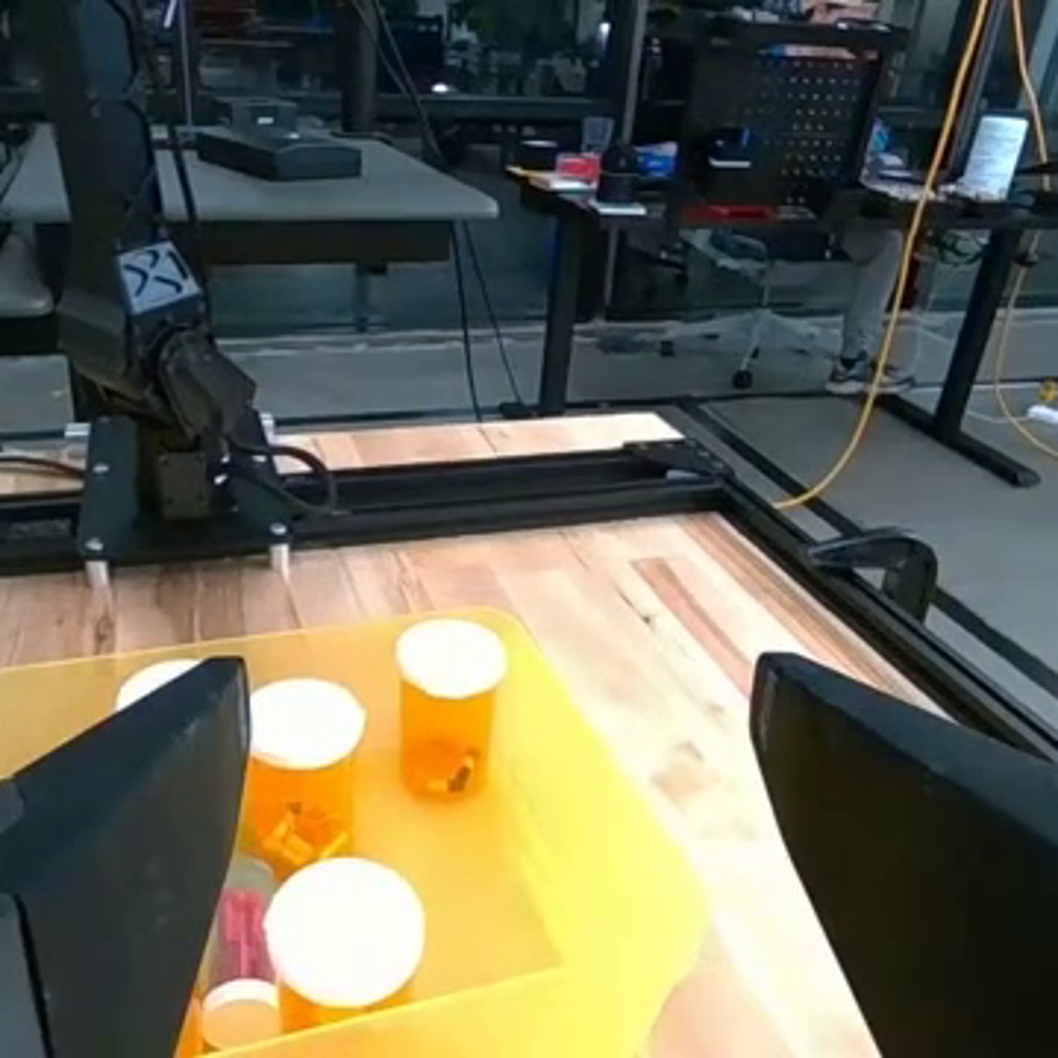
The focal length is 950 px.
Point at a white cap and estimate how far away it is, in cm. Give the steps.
Location: (348, 924)
Edges: (268, 934), (424, 934)
Span in pixels = 424 - 268 = 156 px
Real span ≈ 4.3 cm
Distance from the camera = focal length · real span / span in pixels = 950 · 4.3 / 156 = 26.2 cm
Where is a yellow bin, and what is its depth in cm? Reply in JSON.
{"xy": [551, 871], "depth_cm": 36.7}
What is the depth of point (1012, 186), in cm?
245.6
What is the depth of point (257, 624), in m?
0.508
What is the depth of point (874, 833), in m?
0.082
